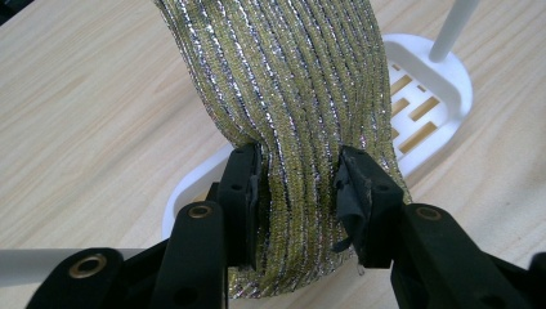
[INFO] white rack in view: true
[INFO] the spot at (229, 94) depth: 8.8 cm
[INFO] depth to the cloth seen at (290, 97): 8.9 cm
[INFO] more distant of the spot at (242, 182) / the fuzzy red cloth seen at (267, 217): not in this picture
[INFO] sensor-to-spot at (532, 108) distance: 14.4 cm
